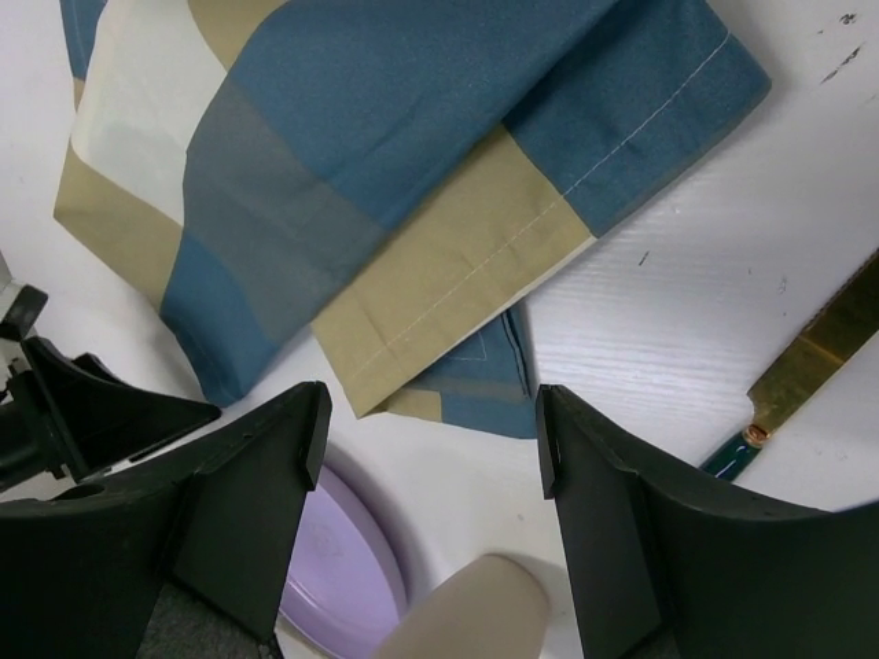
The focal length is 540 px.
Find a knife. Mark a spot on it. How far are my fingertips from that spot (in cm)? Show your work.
Where the fingertips would meet: pixel (430, 394), depth: about 14.9 cm
Knife: pixel (843, 326), depth: about 17.2 cm
Forward = object depth - fingertip depth = 17.2 - 14.9 = 2.3 cm
Right of the fingertips: about 13.3 cm
Down from the fingertips: about -1.9 cm
Total distance = sqrt(forward^2 + right^2 + down^2) = sqrt(2.3^2 + 13.3^2 + (-1.9)^2) = 13.6 cm
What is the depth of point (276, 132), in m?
0.230
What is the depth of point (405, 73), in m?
0.189
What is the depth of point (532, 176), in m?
0.201
